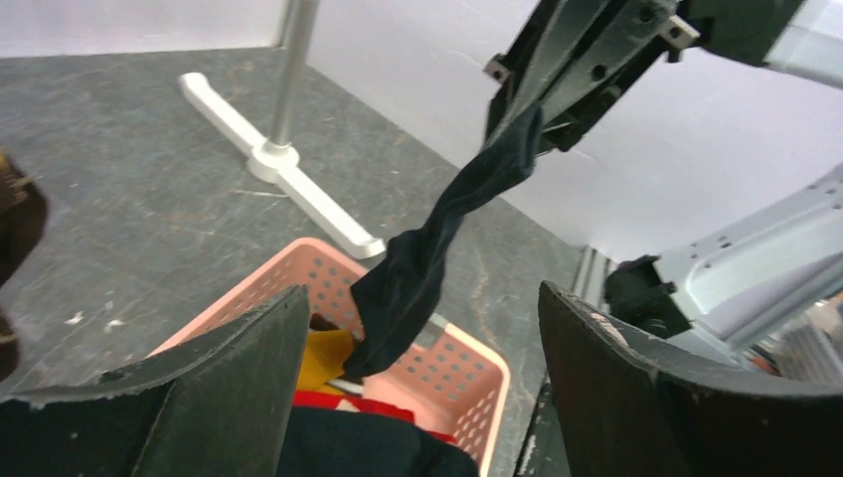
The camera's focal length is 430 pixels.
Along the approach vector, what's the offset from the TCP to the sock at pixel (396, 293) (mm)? 40
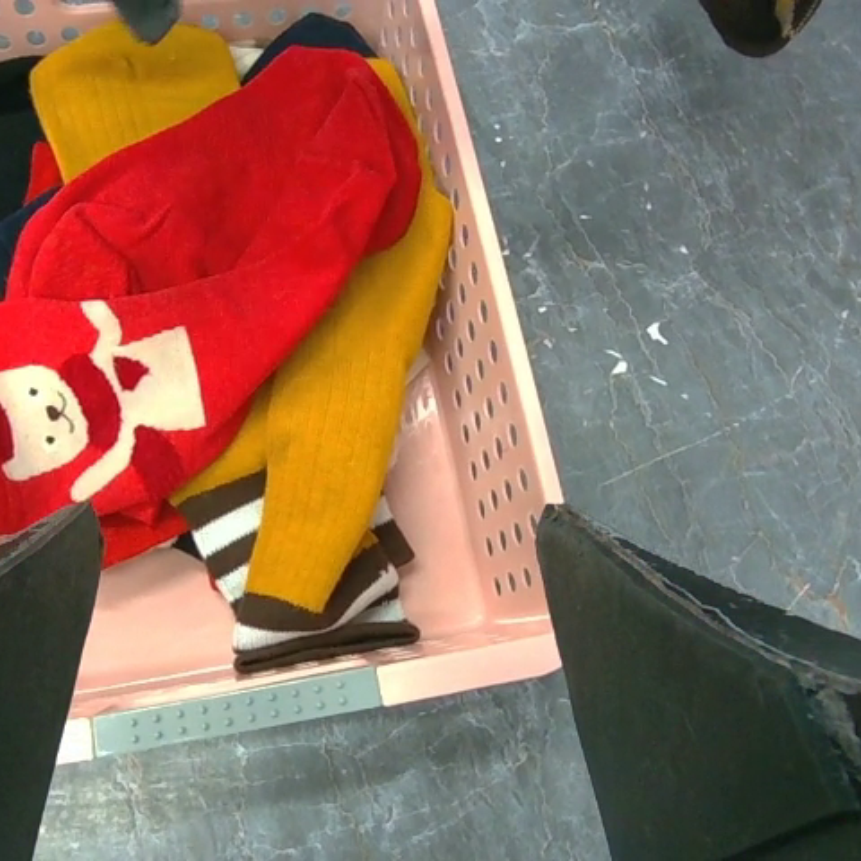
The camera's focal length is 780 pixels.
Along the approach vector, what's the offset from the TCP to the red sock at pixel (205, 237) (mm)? 154
